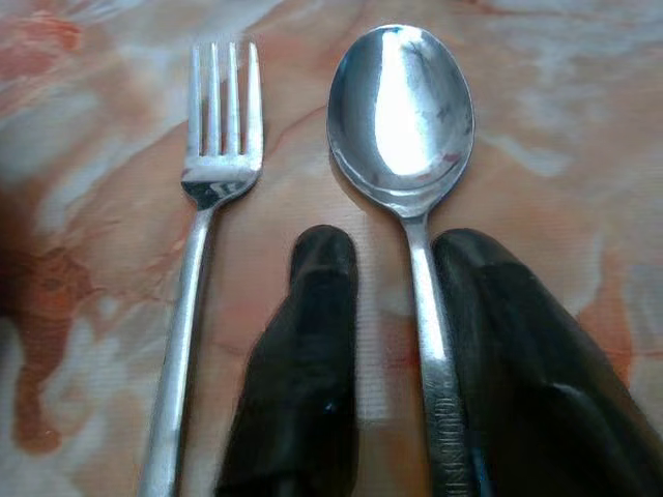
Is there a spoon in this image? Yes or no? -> Yes
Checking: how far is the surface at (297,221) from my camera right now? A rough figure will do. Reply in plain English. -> Close to 5in.
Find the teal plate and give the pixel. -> I can't see the teal plate here.
